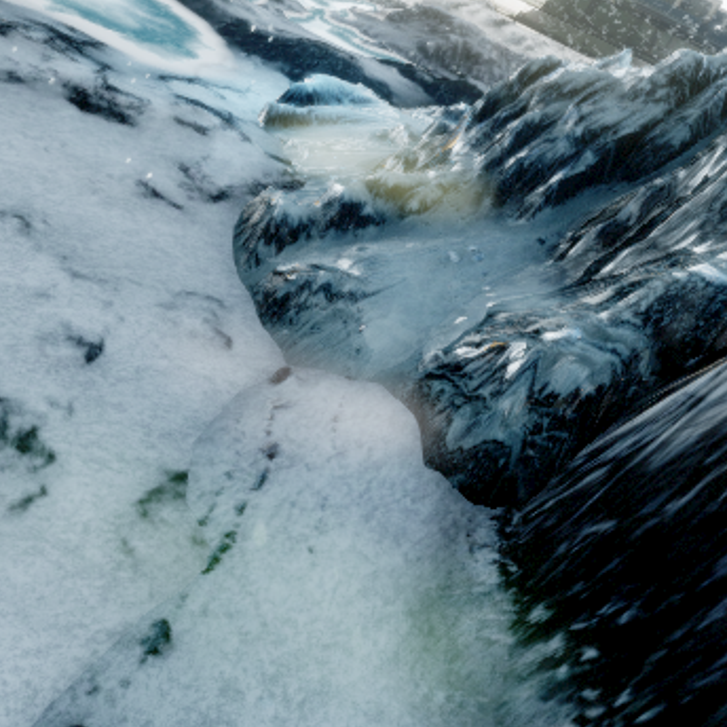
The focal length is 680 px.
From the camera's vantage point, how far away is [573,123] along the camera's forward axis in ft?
22.6

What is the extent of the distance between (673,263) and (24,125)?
23.8 ft

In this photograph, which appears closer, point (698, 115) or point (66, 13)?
point (698, 115)

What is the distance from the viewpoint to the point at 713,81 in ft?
22.4

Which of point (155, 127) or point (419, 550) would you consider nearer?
point (419, 550)

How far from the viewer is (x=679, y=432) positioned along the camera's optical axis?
3.84 m

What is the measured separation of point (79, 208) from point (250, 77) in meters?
7.11

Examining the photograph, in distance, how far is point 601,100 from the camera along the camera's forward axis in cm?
703

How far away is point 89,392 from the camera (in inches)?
202

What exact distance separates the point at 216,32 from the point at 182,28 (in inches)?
29.2

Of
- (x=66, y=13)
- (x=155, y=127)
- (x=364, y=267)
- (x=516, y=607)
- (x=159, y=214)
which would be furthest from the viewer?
(x=66, y=13)

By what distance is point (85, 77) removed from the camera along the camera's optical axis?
8.93 m

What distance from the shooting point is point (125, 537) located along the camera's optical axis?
4393 millimetres

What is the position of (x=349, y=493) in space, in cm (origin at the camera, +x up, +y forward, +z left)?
(-88, 498, 10)

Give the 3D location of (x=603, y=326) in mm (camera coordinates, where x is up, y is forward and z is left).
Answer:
(289, 4737, -1658)

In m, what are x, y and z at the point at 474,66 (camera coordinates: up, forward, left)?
(9.52, 20.45, -3.53)

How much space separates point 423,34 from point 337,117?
1243cm

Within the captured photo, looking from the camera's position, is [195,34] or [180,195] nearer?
[180,195]

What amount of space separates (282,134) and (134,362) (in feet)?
20.9

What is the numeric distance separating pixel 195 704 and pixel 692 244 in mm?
4493

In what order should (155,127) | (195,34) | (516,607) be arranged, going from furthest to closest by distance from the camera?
1. (195,34)
2. (155,127)
3. (516,607)

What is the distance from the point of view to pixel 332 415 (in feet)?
18.1

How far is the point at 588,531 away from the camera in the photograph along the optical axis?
13.5 feet
